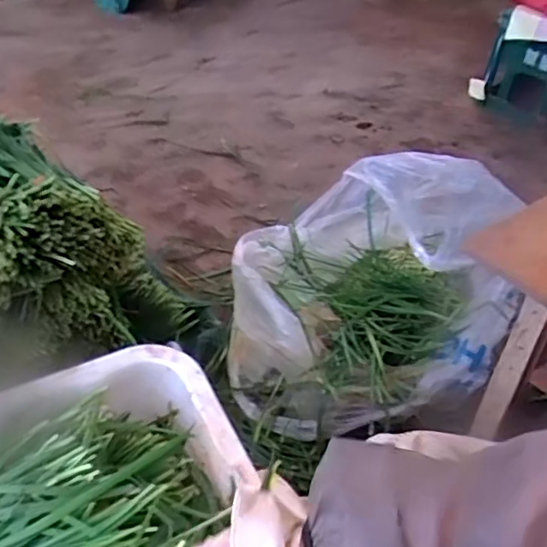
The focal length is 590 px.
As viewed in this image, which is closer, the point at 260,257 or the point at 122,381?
the point at 122,381

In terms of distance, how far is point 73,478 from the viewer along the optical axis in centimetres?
54.0

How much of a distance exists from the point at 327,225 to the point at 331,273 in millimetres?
111

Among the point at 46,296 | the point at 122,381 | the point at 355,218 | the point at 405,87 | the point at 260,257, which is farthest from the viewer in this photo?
the point at 405,87

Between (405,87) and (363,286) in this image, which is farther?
(405,87)

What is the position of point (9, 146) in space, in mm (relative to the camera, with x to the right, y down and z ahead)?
(-402, -194, 889)

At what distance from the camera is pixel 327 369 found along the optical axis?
0.900m

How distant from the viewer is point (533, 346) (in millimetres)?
738

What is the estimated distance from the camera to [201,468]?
63.0 centimetres

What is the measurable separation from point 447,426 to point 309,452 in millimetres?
231

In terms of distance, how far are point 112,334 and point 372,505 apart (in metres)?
0.696

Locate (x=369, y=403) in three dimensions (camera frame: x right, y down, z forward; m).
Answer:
(0.145, 0.197, 0.888)

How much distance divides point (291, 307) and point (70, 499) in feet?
1.638

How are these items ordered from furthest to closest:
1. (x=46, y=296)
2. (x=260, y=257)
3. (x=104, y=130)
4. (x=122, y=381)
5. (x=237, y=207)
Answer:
(x=104, y=130)
(x=237, y=207)
(x=260, y=257)
(x=46, y=296)
(x=122, y=381)

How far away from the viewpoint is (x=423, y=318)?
1019 millimetres

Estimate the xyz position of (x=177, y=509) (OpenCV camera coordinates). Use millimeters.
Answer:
(-93, 228, 561)

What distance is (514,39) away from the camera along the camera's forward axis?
167.8cm

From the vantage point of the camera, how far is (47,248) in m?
0.691

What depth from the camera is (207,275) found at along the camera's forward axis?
122.2cm

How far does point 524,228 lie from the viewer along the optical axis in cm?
71.7

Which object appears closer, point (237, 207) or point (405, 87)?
point (237, 207)

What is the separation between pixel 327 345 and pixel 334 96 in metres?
1.091

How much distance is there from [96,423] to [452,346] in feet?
1.937
